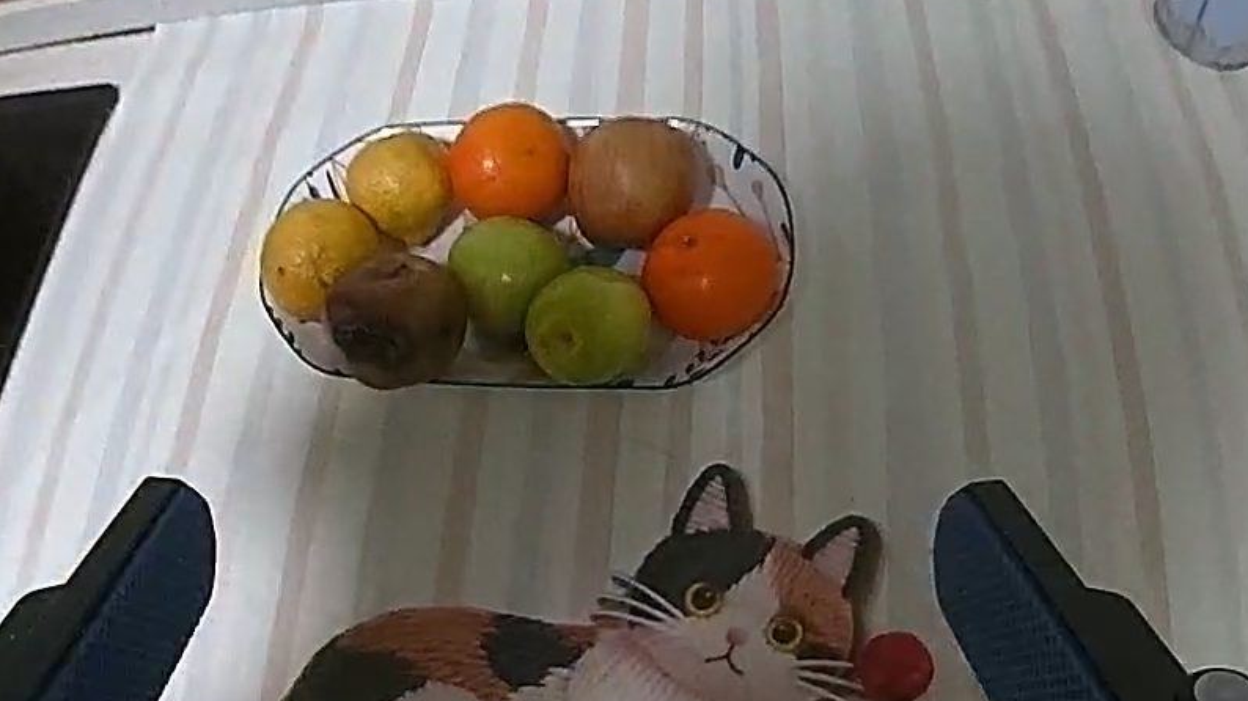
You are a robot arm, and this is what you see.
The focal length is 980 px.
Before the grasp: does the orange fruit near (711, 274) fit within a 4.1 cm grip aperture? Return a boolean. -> False
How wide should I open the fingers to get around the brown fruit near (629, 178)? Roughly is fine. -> 7 cm.
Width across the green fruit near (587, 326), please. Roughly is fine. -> 5 cm.
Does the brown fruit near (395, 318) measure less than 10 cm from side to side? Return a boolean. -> True
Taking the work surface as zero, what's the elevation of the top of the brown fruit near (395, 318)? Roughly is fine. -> 8 cm.
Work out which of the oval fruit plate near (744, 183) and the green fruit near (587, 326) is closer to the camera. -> The green fruit.
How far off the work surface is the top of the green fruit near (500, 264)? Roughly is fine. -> 6 cm.
